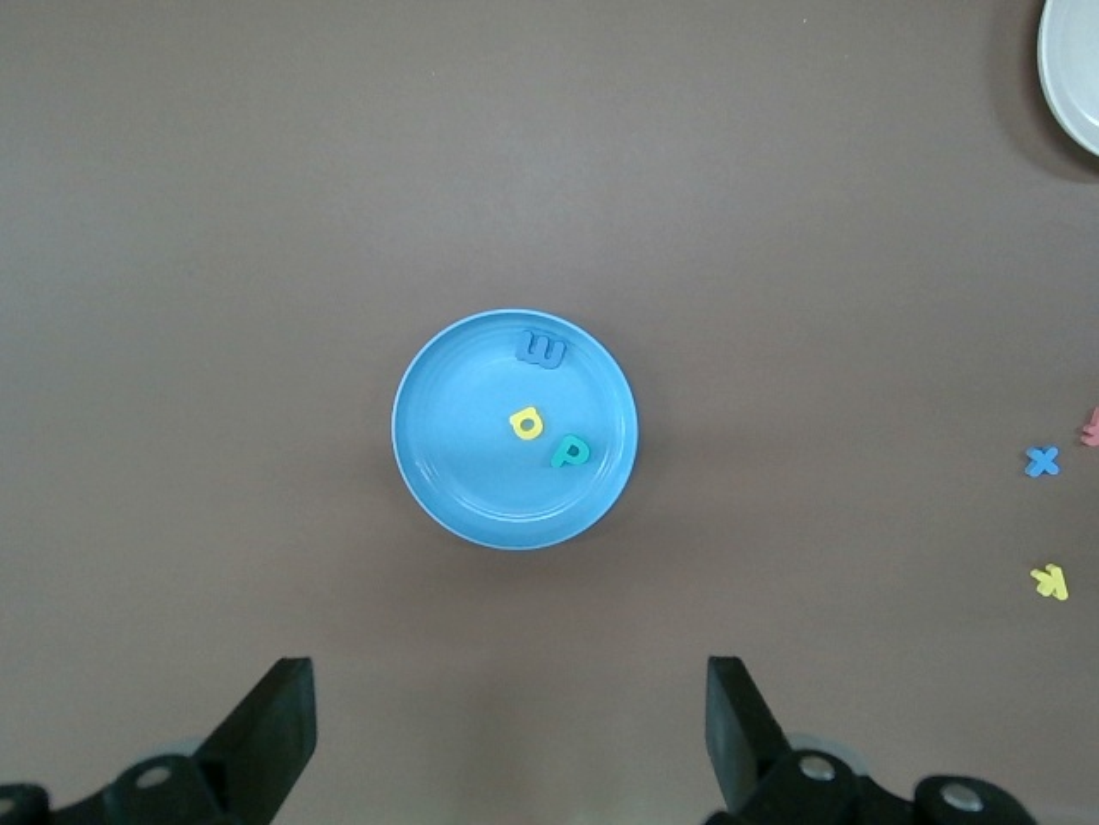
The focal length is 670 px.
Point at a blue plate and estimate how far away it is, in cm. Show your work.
Pixel: (509, 476)
Endpoints: (392, 429), (637, 429)
Apparent size = 637 - 392 = 245 px
Physical size ≈ 19.8 cm
Depth = focal length * physical size / apparent size = 670 * 19.8 / 245 = 54.1 cm
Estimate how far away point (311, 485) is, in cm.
57.1
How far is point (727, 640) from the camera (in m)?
0.597
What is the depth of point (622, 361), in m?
0.550
